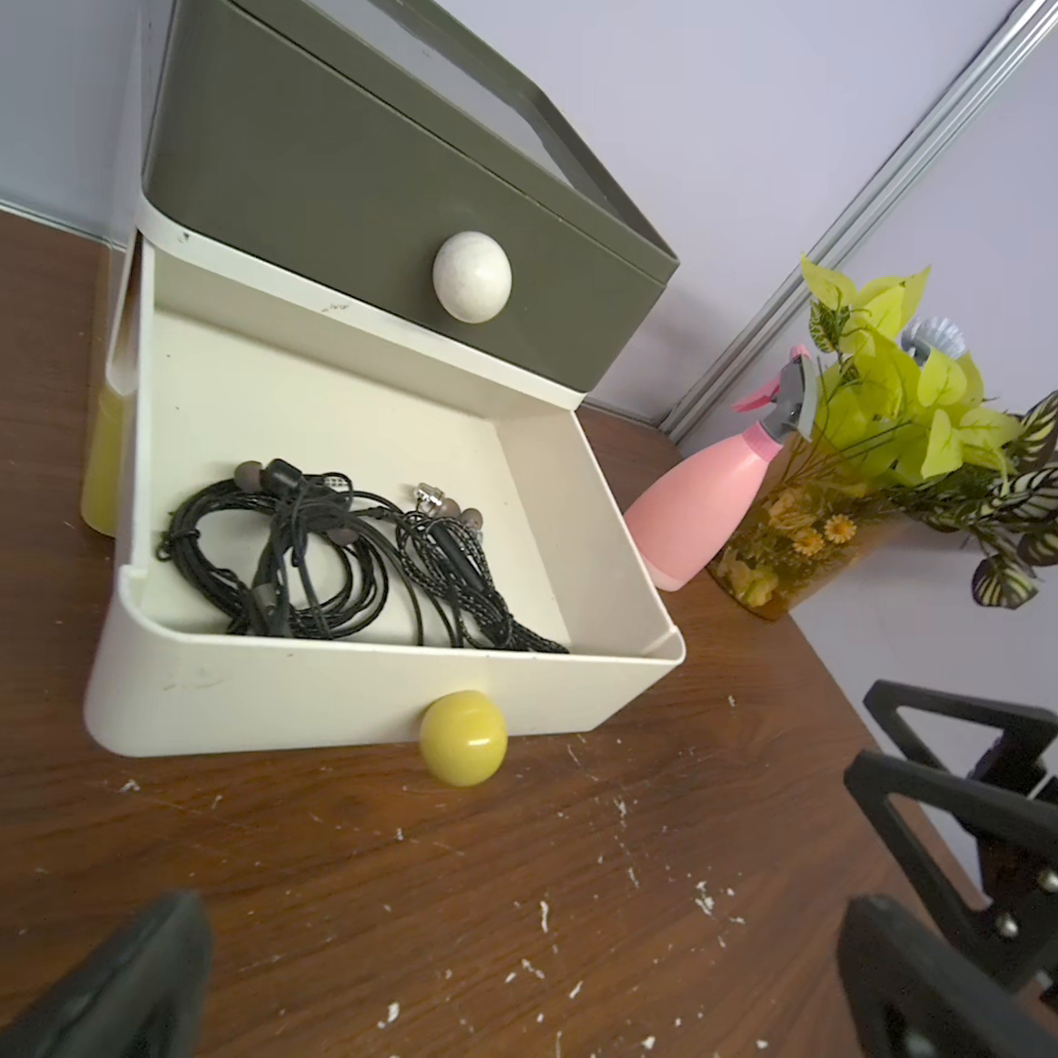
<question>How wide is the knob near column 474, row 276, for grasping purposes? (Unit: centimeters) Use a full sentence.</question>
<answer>Side to side, the width of the knob near column 474, row 276 is about 2.9 centimeters.</answer>
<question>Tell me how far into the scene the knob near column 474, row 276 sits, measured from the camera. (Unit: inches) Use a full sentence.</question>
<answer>The distance from the camera to the knob near column 474, row 276 is 8.7 inches.</answer>
